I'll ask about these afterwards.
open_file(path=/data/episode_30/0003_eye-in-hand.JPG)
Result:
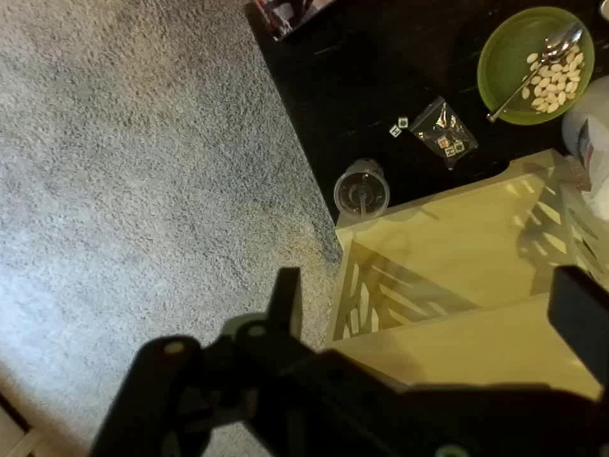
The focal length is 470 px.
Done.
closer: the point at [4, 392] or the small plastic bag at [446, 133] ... small plastic bag at [446, 133]
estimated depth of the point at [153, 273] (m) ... 1.60
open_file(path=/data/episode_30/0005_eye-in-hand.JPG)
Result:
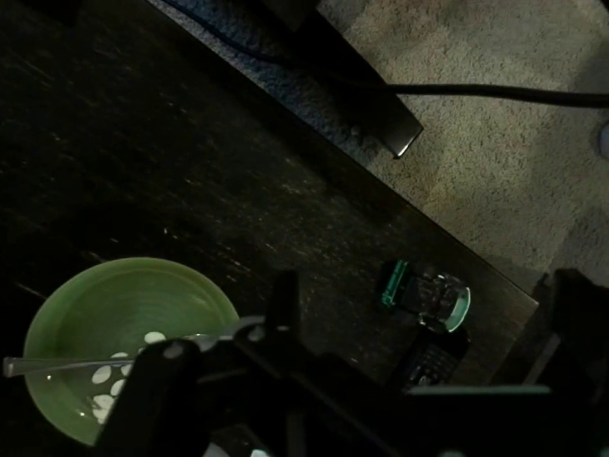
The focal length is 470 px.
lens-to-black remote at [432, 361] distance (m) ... 0.51
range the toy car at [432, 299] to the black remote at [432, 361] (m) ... 0.08
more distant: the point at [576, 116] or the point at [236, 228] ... point at [576, 116]
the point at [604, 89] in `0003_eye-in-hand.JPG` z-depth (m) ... 0.71
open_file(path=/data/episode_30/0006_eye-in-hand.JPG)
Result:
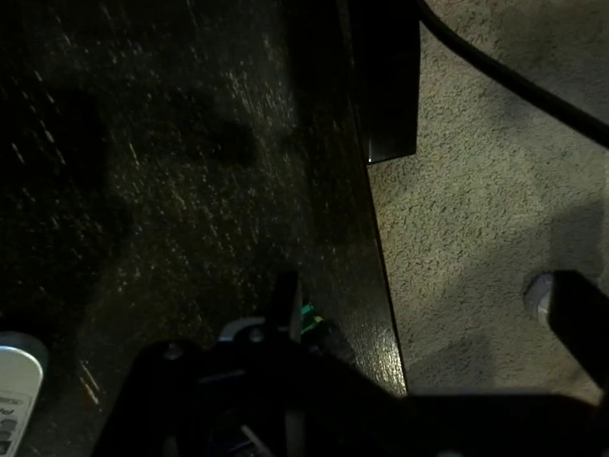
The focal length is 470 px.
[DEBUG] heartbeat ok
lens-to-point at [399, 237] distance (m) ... 0.78
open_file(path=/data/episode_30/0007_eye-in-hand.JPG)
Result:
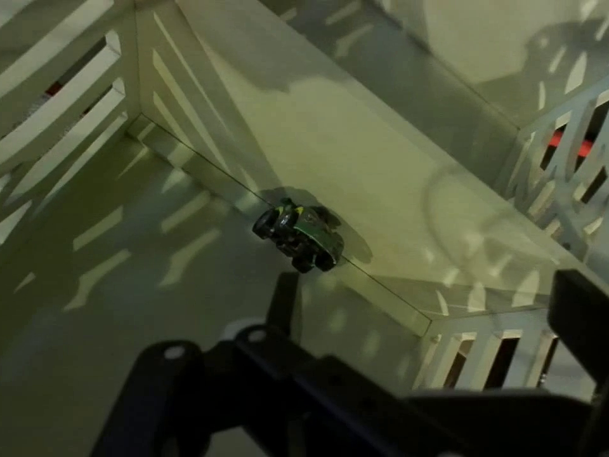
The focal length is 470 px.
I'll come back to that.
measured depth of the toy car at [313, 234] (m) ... 0.38
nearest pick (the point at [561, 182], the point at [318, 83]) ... point at [318, 83]
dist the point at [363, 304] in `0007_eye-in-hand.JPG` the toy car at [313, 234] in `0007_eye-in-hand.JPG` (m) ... 0.15
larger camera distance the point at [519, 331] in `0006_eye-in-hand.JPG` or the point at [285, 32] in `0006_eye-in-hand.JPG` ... point at [519, 331] in `0006_eye-in-hand.JPG`
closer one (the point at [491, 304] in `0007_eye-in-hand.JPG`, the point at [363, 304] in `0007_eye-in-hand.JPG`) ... point at [491, 304] in `0007_eye-in-hand.JPG`
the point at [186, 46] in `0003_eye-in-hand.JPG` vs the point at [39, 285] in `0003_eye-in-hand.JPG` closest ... point at [186, 46] in `0003_eye-in-hand.JPG`
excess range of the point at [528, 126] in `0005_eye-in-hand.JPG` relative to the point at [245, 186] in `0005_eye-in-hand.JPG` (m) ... 0.49
